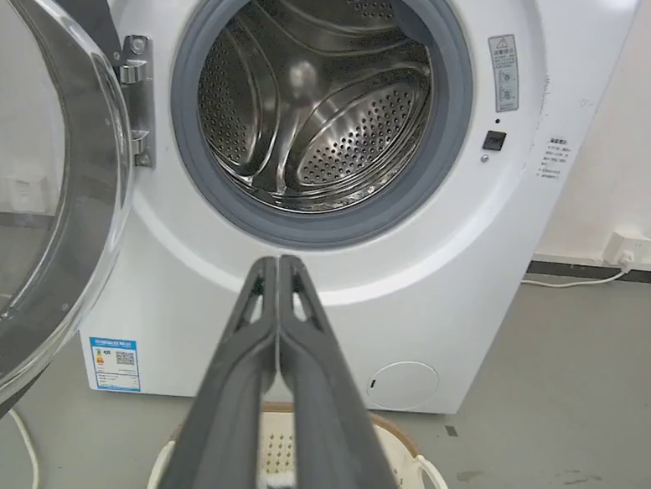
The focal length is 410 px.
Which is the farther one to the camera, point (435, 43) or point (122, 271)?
point (122, 271)

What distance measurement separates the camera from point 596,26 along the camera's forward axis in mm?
423

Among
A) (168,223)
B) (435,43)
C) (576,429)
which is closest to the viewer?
(435,43)

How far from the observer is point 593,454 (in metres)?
0.71

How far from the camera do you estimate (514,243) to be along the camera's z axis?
54.0 cm

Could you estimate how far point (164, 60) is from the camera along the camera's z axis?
1.365 ft

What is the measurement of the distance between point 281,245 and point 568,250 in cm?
101.0

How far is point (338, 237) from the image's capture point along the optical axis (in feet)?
1.76

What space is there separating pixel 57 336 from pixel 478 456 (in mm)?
652

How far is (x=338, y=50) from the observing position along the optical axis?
2.415 feet

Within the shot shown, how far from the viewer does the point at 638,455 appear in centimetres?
72.4

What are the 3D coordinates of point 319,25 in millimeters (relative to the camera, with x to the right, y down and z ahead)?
(-11, -381, 710)

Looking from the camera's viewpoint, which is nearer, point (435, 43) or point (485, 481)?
point (435, 43)

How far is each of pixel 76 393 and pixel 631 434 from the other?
0.97 metres

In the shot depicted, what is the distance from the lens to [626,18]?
0.42 m

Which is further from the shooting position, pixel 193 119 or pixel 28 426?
pixel 28 426

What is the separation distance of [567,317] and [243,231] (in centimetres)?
91.9

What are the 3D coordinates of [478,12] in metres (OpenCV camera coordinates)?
(0.155, -0.236, 0.423)

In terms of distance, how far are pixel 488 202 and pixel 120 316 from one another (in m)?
0.51

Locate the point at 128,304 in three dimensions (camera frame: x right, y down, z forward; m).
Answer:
(-0.267, 0.082, 0.534)

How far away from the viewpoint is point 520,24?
1.412 feet

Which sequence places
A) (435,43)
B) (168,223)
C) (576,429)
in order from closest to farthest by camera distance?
1. (435,43)
2. (168,223)
3. (576,429)

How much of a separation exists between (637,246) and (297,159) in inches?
39.51
